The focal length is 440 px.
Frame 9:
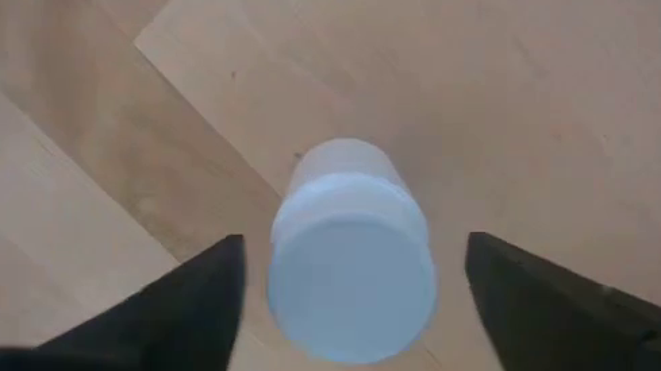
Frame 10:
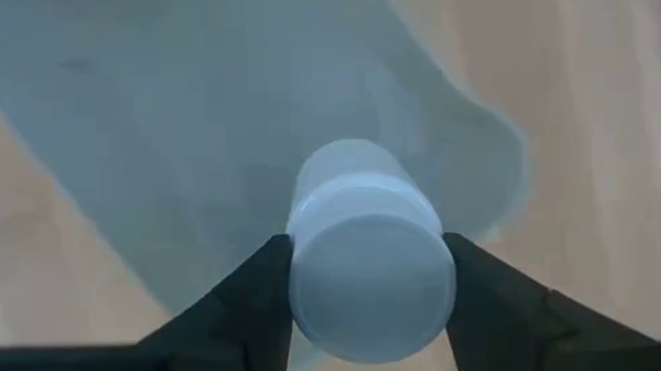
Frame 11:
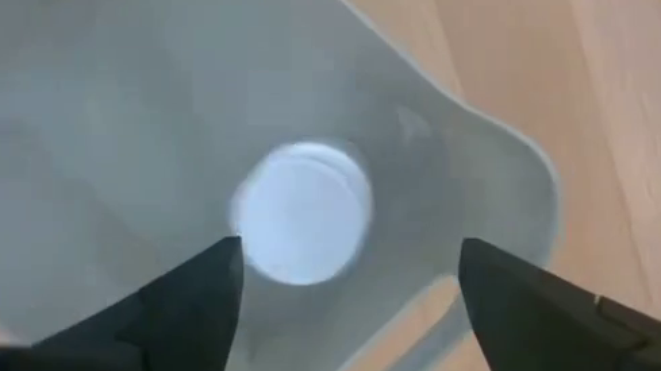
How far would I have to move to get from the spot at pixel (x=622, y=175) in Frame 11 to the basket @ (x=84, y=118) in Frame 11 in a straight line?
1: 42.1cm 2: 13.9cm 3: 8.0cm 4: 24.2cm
4
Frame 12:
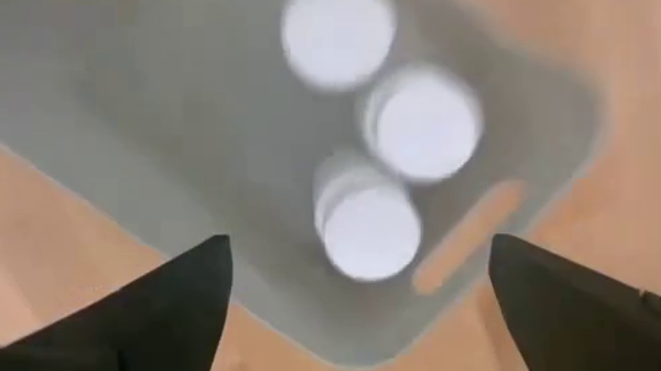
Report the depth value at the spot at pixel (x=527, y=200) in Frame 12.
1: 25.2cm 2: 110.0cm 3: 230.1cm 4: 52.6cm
1
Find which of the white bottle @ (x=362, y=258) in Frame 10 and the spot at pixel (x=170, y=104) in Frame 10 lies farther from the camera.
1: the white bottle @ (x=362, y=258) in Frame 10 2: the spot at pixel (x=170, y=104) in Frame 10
2
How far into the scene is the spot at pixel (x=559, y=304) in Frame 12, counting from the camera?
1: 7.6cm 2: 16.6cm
1
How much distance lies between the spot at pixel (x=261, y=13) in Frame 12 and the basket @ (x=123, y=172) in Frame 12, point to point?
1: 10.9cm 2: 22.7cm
1
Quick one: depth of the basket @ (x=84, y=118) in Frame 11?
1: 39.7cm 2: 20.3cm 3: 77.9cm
2
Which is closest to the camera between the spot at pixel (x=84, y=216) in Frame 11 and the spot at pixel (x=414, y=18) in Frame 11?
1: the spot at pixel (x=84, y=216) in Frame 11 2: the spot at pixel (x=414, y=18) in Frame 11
2
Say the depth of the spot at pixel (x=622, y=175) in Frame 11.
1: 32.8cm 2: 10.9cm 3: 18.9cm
3
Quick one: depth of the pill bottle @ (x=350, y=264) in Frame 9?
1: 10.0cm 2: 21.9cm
1
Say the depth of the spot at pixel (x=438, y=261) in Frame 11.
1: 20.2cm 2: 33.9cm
1
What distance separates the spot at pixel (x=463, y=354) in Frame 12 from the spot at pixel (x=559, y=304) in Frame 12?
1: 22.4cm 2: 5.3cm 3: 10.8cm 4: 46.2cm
1
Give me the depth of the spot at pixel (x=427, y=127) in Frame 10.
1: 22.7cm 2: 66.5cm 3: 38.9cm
1
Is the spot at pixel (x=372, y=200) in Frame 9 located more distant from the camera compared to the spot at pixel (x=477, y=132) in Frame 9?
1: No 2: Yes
1
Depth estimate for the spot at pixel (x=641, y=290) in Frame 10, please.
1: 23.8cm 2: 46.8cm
1
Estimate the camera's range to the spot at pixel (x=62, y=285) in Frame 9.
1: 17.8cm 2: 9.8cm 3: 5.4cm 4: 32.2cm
1
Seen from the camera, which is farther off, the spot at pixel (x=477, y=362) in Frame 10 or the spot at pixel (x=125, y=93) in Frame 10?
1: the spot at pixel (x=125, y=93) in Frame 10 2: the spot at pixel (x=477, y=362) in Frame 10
1
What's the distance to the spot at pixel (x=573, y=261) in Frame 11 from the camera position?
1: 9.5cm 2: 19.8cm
2
